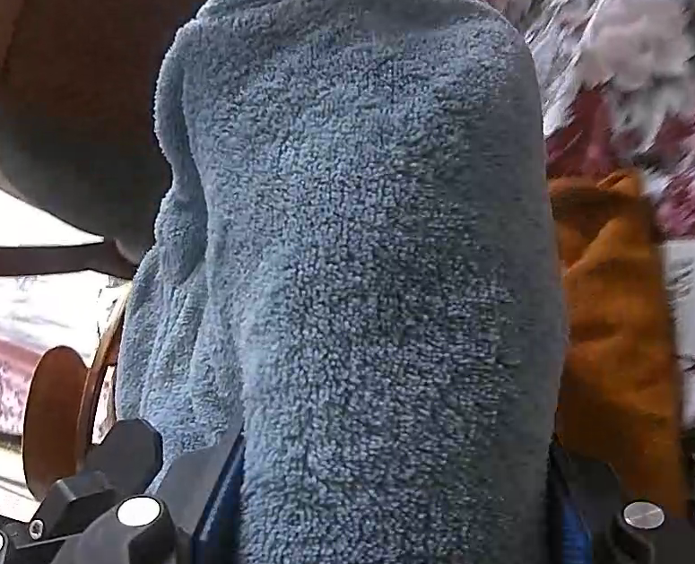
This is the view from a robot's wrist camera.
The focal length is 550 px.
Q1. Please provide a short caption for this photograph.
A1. Gripper holding a fluffy blue-grey cloth

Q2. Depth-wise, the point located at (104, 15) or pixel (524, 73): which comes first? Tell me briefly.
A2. Should be pixel (524, 73).

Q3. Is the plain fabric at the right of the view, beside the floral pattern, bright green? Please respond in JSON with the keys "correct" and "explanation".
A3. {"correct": false, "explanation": "The plain fabric at the right is orange, not bright green."}

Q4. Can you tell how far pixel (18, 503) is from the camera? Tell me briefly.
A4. Depth: 1.986 meters.

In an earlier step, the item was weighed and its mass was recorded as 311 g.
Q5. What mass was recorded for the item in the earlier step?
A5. The recorded mass was 311 g.

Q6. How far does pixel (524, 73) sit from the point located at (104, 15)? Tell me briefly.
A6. My estimate is 0.413 meters.

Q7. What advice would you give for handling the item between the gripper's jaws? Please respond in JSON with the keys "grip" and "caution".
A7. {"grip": "Hold it firmly through several layers so that it does not slip.", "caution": "Move it slowly and keep loose folds from snagging on nearby furniture."}

